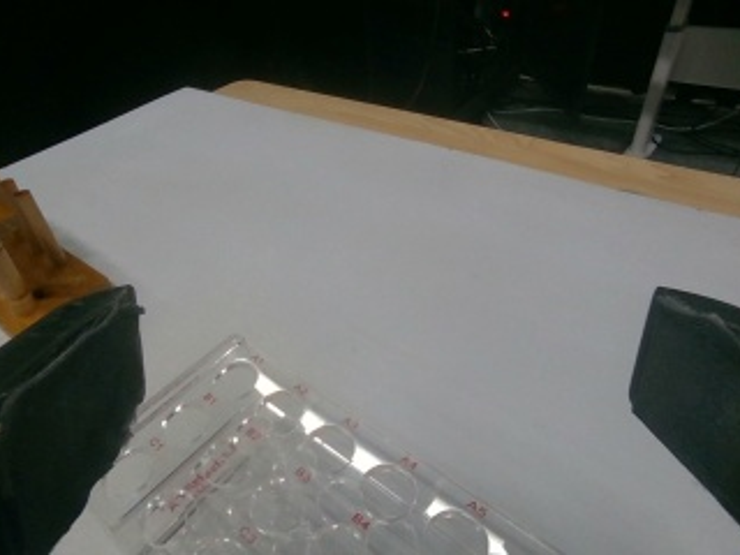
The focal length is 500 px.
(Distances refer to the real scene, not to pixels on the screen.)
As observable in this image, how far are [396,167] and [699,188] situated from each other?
9.83 inches

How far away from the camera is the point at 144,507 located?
0.510 feet

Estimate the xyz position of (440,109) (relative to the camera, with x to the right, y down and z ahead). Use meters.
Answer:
(0.228, -0.550, 1.667)

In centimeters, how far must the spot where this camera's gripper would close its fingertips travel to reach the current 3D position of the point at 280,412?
8.5

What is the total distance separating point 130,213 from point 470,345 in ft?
1.018

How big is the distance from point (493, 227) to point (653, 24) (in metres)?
1.919

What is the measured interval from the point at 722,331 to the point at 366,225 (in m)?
0.323

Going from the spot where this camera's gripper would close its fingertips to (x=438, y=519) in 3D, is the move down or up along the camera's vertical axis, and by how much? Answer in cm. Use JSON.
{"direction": "down", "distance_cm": 6.3}

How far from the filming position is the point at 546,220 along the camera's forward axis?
1.233 ft

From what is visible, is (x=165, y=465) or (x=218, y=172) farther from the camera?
(x=218, y=172)

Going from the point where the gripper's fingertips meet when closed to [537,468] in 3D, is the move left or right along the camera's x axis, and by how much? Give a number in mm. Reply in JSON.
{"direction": "right", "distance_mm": 74}

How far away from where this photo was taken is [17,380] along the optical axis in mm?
56

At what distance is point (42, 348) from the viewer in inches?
2.45

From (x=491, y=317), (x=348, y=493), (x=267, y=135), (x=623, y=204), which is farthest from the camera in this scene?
(x=267, y=135)

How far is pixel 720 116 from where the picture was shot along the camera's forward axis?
5.827 ft

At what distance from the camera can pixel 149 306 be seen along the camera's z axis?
33.0 cm

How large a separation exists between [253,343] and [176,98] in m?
0.463

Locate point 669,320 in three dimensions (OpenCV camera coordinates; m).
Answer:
(0.046, 0.007, 0.080)

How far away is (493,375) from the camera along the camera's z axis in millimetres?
272

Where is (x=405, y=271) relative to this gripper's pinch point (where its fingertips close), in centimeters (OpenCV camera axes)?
(2.3, -1.0, 22.9)

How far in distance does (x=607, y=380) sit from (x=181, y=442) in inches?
8.27

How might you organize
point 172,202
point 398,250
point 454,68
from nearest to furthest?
point 398,250
point 172,202
point 454,68

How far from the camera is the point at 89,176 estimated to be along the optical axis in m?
0.483

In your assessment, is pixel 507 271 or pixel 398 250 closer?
pixel 507 271

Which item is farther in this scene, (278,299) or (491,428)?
(278,299)

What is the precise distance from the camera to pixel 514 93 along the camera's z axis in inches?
83.42

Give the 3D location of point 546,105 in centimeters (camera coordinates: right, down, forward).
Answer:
(68.7, -67.4, 201.0)
